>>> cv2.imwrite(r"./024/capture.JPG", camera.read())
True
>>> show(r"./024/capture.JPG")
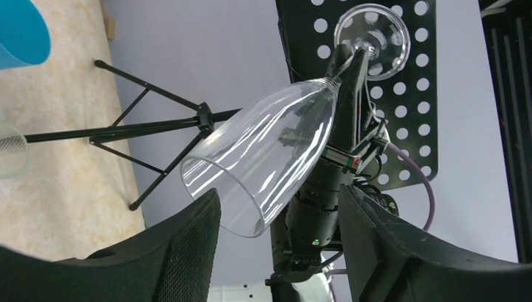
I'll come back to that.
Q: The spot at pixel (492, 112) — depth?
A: It's 0.749 m away.
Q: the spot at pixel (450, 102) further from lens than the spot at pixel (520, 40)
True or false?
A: False.
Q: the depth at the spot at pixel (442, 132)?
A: Roughly 0.767 m.
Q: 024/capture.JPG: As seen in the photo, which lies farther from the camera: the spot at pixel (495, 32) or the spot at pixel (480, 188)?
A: Farther: the spot at pixel (495, 32)
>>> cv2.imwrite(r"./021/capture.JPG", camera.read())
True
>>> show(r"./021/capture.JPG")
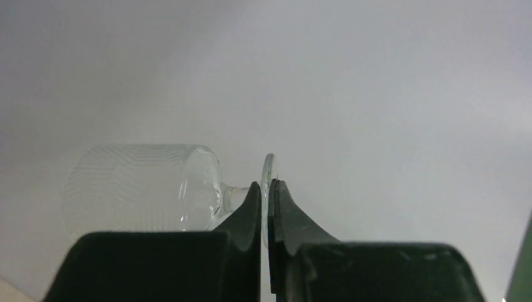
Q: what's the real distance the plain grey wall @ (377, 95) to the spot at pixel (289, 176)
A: Roughly 0.170 m.
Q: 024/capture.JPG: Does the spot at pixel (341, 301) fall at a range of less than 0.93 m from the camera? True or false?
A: True.
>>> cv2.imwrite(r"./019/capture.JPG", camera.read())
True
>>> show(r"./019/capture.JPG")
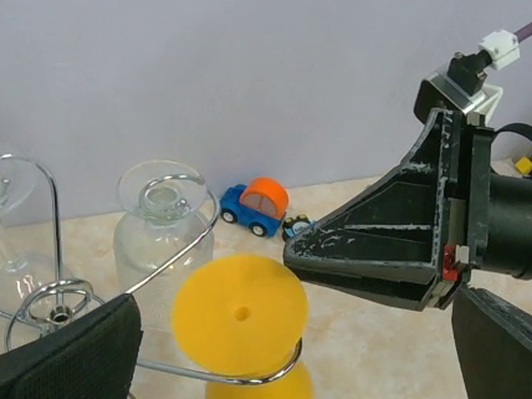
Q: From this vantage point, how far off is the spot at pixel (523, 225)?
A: 0.269 m, roughly.
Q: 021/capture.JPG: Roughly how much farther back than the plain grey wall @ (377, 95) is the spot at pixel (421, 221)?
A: 0.145 m.
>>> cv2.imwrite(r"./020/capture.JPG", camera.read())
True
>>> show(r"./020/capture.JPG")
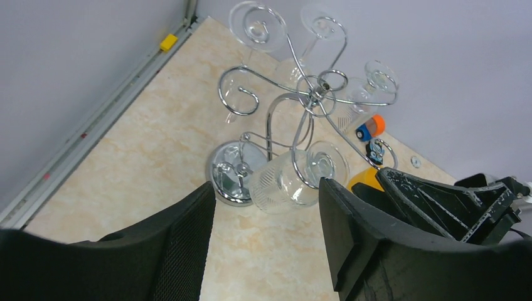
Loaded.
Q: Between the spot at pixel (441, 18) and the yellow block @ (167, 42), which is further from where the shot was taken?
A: The yellow block @ (167, 42) is further away.
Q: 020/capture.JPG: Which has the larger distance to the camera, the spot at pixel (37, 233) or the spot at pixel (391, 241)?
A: The spot at pixel (37, 233) lies farther out.
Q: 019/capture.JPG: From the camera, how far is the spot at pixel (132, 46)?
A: Looks like 0.611 m.
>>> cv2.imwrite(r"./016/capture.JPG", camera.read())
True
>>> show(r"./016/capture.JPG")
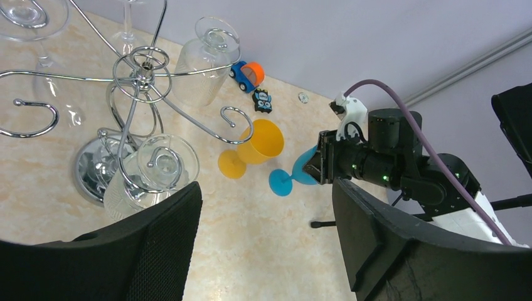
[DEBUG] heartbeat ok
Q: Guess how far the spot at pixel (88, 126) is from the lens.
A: Looks like 0.526 m.
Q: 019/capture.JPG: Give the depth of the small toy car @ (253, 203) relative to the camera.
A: 0.763 m, roughly.
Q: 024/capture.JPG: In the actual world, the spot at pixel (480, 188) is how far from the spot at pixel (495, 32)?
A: That's roughly 2.219 m.
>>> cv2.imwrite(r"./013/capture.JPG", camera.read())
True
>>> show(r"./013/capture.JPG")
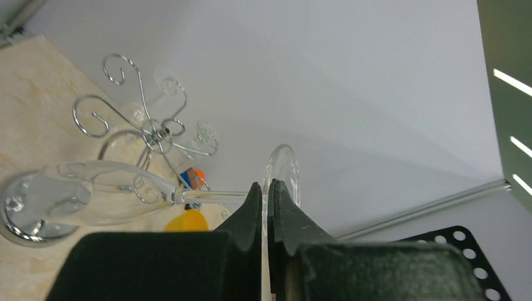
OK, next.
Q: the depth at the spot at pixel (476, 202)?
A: 0.948 m, roughly.
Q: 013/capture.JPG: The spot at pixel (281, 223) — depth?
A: It's roughly 0.085 m from the lens.
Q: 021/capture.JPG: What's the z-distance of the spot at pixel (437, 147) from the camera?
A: 0.421 m or so.
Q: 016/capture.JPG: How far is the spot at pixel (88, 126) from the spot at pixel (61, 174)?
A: Approximately 0.103 m.
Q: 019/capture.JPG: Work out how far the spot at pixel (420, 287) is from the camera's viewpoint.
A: I'd estimate 0.286 m.
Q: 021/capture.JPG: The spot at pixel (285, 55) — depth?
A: The camera is 0.323 m from the spot at pixel (285, 55).
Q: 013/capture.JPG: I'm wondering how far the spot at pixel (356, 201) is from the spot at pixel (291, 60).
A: Roughly 0.604 m in a straight line.
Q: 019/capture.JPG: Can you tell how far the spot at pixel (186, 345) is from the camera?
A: Roughly 0.278 m from the viewpoint.
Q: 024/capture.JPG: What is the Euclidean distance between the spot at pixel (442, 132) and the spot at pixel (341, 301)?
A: Best guess: 0.474 m.
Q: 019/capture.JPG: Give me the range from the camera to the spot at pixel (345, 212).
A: It's about 0.292 m away.
